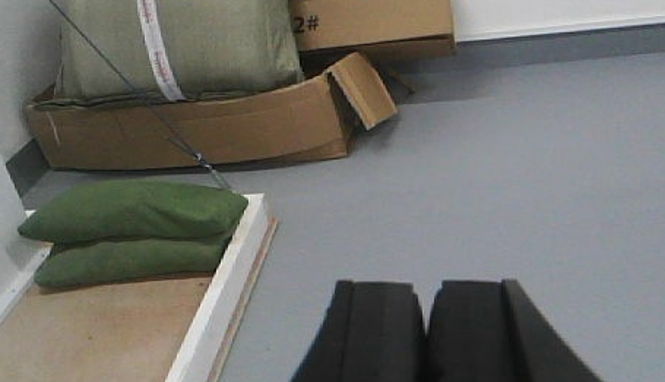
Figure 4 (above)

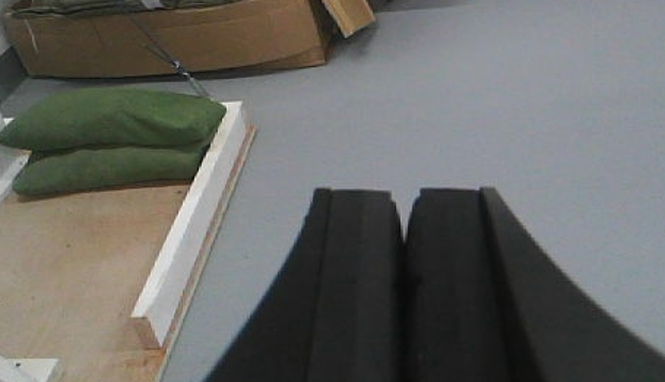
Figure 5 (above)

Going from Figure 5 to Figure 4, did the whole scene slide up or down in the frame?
down
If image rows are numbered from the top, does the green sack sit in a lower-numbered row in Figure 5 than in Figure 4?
yes
